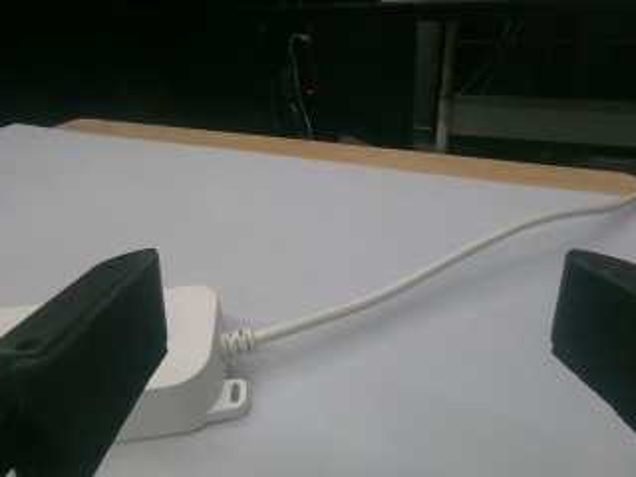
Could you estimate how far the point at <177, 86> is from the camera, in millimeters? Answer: 1577 mm
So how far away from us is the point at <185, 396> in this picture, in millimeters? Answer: 179 mm
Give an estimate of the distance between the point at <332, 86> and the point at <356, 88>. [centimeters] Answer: 13.5 cm
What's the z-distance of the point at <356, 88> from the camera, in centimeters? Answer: 206.7 cm
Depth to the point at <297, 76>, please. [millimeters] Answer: 2034 mm
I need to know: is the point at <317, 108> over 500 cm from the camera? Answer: no
